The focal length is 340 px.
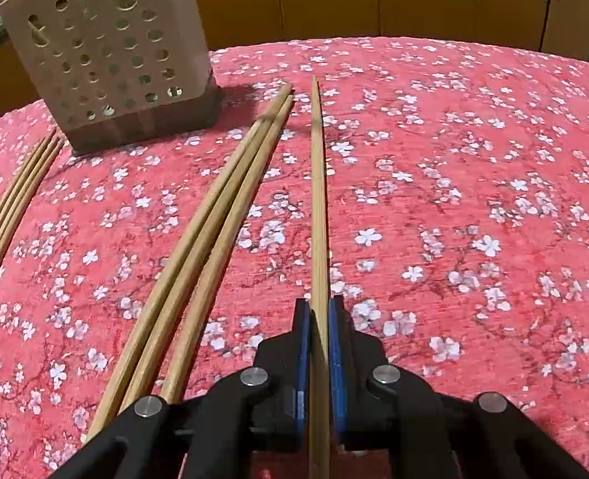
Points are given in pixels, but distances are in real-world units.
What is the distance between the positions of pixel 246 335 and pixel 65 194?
0.574 feet

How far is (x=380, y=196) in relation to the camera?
164mm

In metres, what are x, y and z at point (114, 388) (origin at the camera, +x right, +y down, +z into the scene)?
(-0.073, 0.060, 0.115)

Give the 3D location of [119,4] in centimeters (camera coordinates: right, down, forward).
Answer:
(-10.4, -13.2, 14.4)

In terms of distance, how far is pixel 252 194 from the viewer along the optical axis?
0.574ft

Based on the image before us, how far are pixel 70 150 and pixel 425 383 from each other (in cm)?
29.8

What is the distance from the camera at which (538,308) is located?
0.378ft

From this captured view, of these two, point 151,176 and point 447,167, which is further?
point 151,176

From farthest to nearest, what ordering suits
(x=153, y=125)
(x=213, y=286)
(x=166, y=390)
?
1. (x=153, y=125)
2. (x=213, y=286)
3. (x=166, y=390)

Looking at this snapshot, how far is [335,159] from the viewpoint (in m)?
0.185

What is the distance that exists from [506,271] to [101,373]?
18.1 centimetres

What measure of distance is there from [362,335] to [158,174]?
0.159 metres

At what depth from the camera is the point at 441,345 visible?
0.116 m

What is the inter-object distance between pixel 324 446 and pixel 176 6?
22.1 cm

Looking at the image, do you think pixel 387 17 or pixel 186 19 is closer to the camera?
pixel 186 19

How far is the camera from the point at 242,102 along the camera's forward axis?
237 millimetres

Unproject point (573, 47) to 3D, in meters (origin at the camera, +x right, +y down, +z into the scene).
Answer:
(1.329, -0.914, 1.040)

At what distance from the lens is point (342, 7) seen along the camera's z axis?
1.069m

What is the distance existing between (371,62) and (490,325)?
232mm

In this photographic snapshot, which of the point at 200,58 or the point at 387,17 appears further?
the point at 387,17

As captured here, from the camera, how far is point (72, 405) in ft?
0.379

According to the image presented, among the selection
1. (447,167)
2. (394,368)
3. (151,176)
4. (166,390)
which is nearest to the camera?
(394,368)

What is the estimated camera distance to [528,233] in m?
0.138
